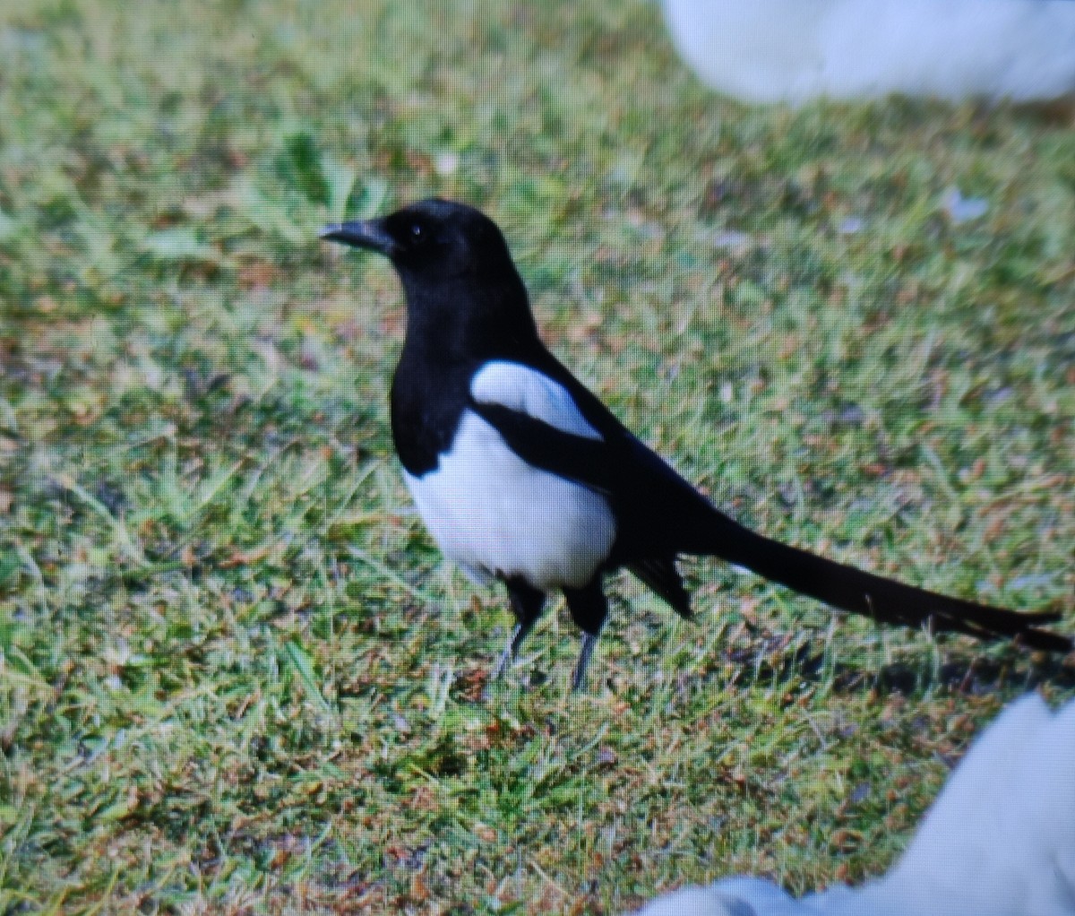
longest dimension the bird at x=569, y=456
A) 42 centimetres
B) 79 centimetres
A)
